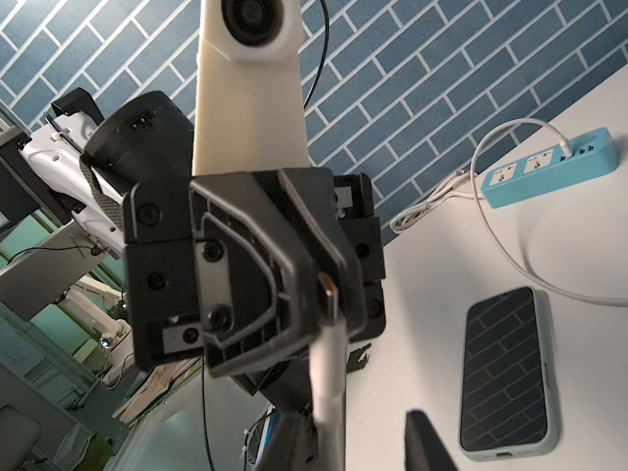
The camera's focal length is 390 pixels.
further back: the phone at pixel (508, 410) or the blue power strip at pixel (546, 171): the blue power strip
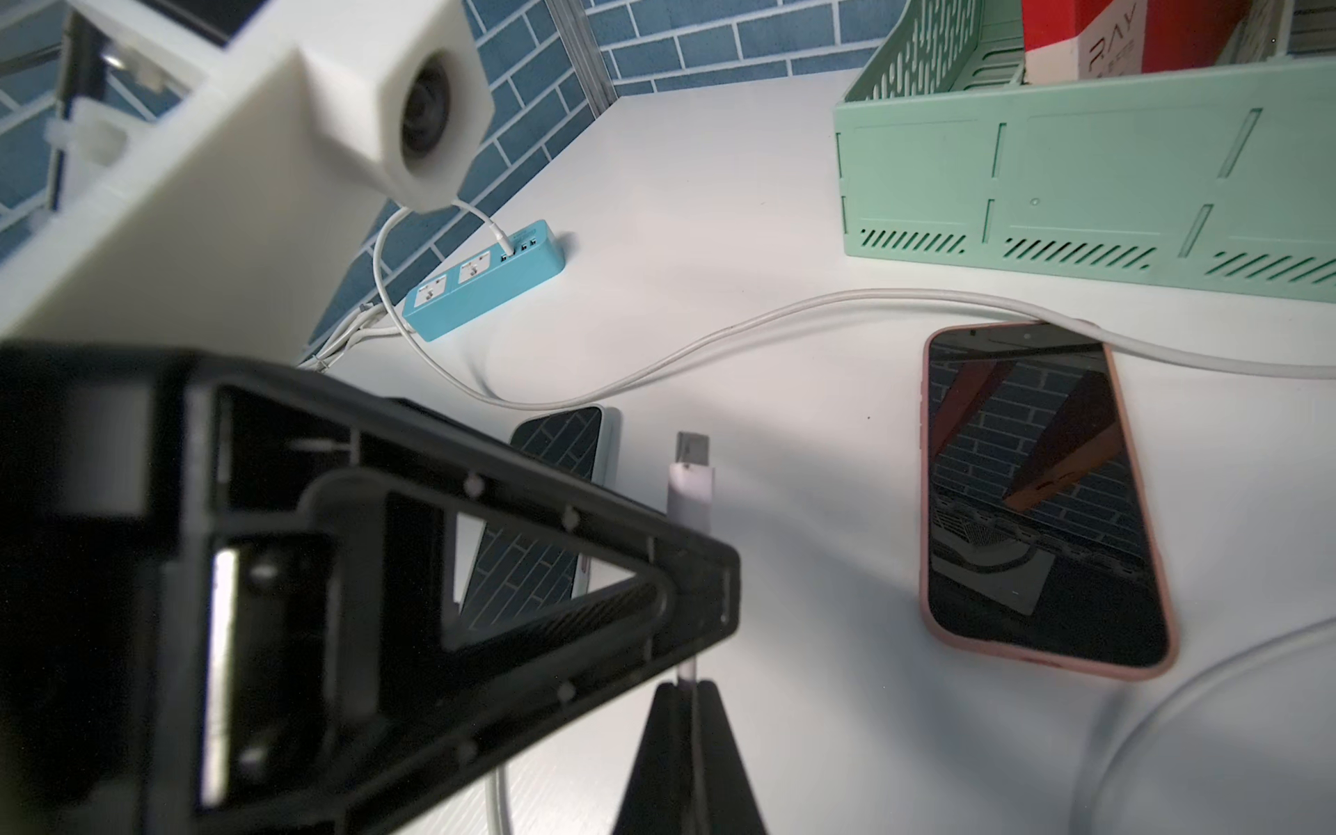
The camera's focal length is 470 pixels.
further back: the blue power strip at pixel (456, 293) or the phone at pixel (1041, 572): the blue power strip
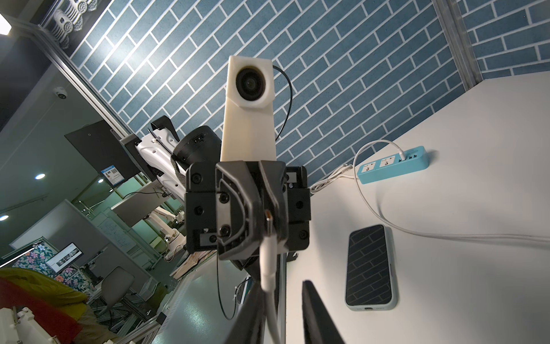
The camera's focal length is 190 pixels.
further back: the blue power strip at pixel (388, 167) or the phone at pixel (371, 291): the blue power strip
